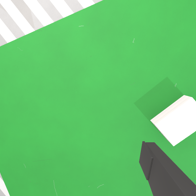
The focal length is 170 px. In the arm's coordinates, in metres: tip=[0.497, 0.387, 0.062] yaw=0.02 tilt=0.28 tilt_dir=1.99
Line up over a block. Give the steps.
Block: at (180, 119)
Spot straight below the gripper: (81, 114)
Error right in the picture: about 0.105 m
Error up in the picture: about 0.002 m
Picture right, in the arm's axes = (cos(yaw), sin(yaw)) = (cos(0.02), sin(0.02)) = (1.000, 0.020)
Picture up, in the arm's axes = (-sin(yaw), cos(yaw)) = (-0.020, 1.000)
Move = error right * picture right + error up * picture up = 0.105 * (1.000, 0.020) + 0.002 * (-0.020, 1.000) = (0.105, 0.004) m
Target = tip + move = (0.497, 0.387) + (0.105, 0.004) = (0.602, 0.391) m
Distance to move = sqrt(0.105^2 + 0.004^2) = 0.105 m
Already lined up (within 0.02 m)? 0.105 >= 0.02, so no
